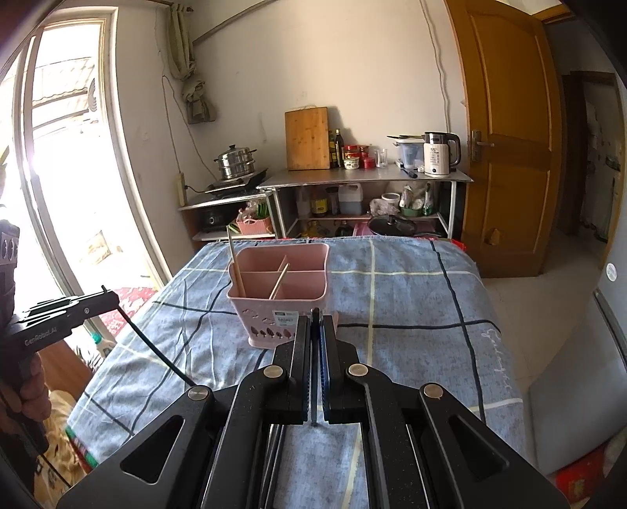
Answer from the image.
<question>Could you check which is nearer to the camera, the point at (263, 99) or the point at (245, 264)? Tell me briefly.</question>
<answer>The point at (245, 264), it seems.</answer>
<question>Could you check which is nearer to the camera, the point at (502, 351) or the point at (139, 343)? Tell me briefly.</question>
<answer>The point at (502, 351), it seems.</answer>
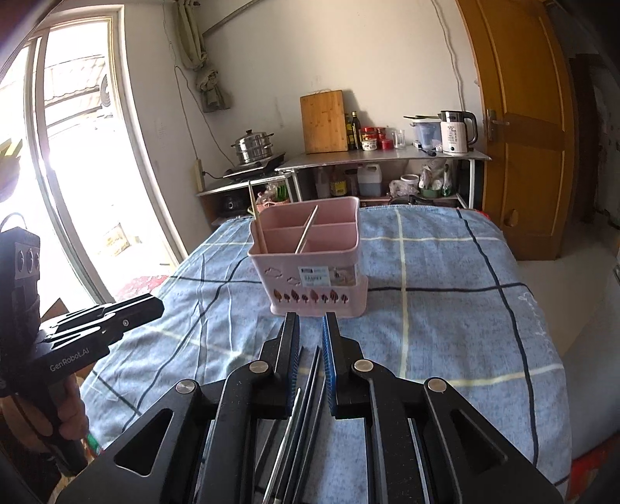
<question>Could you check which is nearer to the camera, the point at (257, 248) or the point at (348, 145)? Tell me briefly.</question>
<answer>The point at (257, 248), it seems.</answer>
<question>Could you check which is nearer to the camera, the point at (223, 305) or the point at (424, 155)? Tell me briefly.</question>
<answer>The point at (223, 305), it seems.</answer>
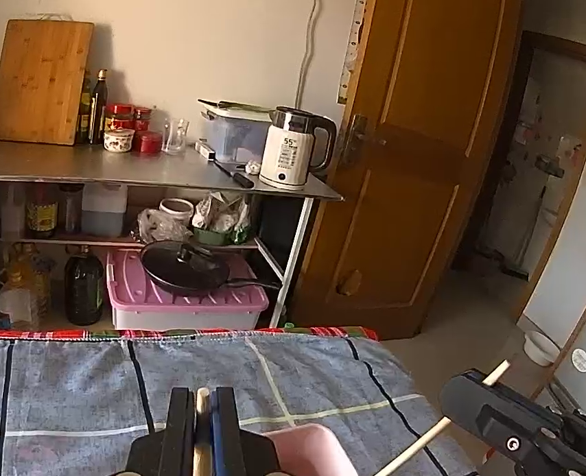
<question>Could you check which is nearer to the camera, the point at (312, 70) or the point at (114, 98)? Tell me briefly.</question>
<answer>The point at (114, 98), it seems.</answer>
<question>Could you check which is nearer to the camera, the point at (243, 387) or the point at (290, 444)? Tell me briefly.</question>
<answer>The point at (290, 444), it seems.</answer>
